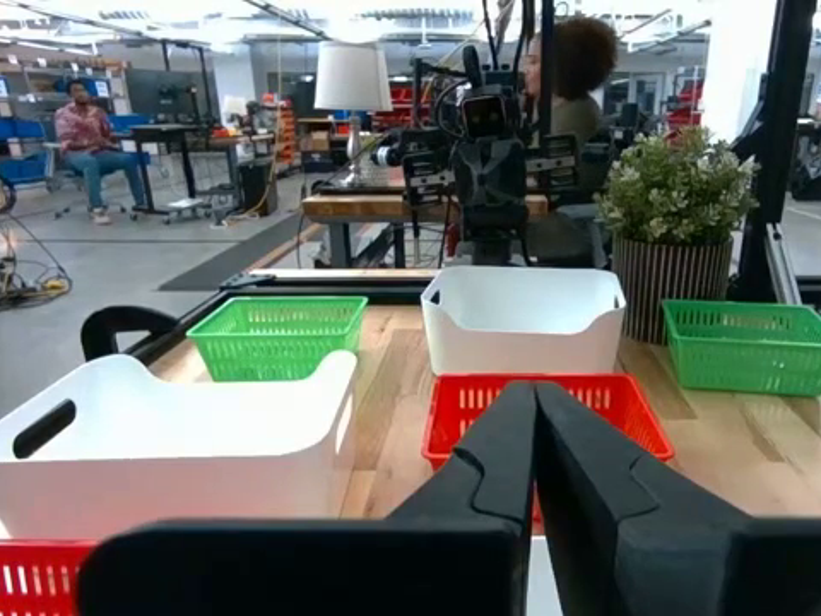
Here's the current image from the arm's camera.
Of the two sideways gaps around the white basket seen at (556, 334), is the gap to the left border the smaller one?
No
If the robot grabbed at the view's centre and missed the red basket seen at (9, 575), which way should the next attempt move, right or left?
Left
